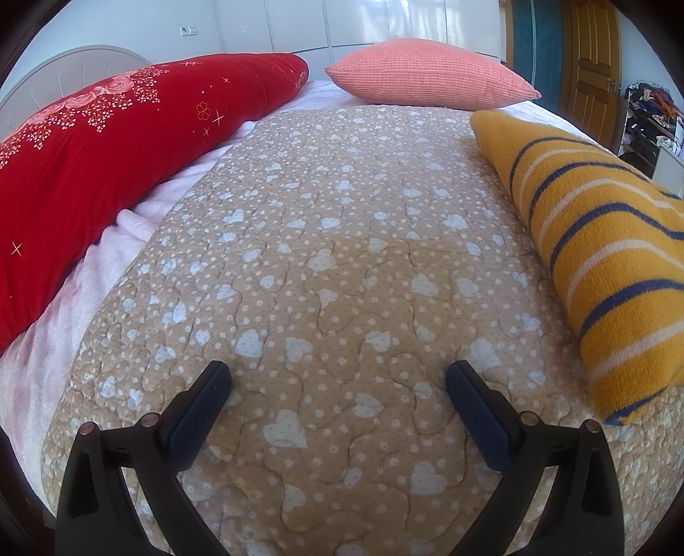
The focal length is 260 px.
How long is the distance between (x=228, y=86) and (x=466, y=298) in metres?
0.481

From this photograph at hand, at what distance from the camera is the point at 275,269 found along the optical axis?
154mm

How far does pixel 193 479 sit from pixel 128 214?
30.6cm

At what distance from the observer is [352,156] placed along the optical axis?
0.821ft

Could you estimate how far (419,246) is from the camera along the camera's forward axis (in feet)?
0.506

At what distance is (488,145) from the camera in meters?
0.181

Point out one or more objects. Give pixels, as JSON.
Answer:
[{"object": "sweater", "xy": [599, 257]}, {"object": "red pillow", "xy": [107, 158]}]

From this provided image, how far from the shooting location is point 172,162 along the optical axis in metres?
0.292

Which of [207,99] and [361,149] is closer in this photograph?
[361,149]

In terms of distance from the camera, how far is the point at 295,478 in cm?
7.9

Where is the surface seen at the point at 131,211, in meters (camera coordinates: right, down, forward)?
(-0.261, -0.093, 0.245)

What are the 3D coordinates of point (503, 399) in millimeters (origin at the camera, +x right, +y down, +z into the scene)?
(56, 38, 70)

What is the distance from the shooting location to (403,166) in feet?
0.745

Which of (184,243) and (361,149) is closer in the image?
(184,243)

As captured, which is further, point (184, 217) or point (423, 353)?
point (184, 217)

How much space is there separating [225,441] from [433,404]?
3.45 inches

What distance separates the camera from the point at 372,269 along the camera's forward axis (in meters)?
0.146

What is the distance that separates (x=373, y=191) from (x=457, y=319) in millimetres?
128
